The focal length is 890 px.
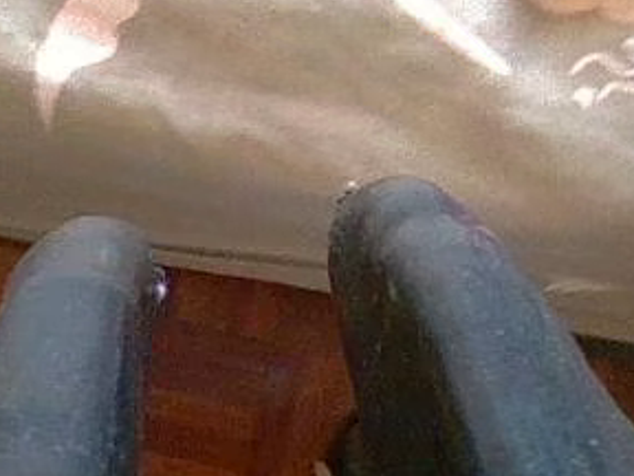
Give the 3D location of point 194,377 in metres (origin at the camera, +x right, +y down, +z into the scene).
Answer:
(-0.098, 0.111, 0.682)

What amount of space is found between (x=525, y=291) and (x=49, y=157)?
0.831 feet

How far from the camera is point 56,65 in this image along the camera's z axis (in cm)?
27.3

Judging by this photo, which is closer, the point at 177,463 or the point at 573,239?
the point at 573,239

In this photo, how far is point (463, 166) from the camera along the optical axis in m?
0.282

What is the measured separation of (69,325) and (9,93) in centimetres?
23.3

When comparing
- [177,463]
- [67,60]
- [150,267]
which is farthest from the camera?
[177,463]

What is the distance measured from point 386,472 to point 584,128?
0.216 metres

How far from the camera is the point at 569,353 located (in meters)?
0.068

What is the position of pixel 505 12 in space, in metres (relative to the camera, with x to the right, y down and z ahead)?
(0.052, -0.063, 0.265)

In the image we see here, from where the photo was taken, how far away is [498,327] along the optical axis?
67 millimetres

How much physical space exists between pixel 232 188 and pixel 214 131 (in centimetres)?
2.3

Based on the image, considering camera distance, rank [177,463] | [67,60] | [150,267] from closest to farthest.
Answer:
[150,267], [67,60], [177,463]

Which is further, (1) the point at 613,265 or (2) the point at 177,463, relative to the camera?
(2) the point at 177,463

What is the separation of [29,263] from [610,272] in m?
0.263

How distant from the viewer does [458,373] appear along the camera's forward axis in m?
0.064

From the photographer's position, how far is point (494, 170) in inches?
11.10

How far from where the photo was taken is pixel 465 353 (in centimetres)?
6.5

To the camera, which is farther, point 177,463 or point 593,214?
point 177,463

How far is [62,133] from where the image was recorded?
287mm

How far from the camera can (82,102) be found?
279mm

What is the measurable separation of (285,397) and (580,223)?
0.429m

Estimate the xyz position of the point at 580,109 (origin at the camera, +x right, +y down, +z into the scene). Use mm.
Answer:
(75, -37, 271)
